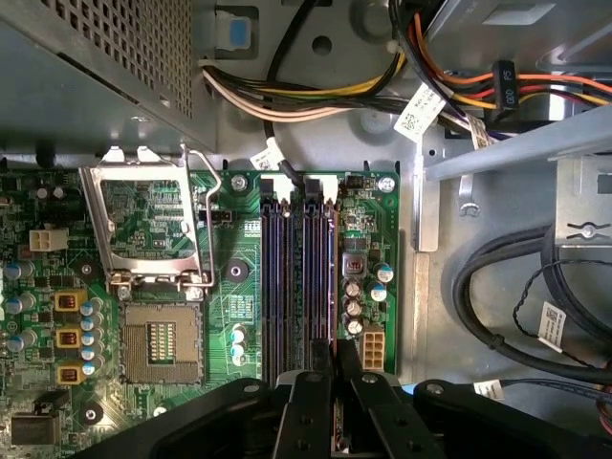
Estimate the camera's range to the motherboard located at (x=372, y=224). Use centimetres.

about 18.7 cm

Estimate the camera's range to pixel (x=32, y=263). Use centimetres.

about 18.7 cm

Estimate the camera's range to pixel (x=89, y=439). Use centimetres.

about 19.4 cm

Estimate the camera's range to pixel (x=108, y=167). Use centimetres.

about 16.1 cm

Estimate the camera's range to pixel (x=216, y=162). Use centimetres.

about 19.4 cm

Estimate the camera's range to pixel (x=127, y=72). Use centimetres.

about 9.7 cm

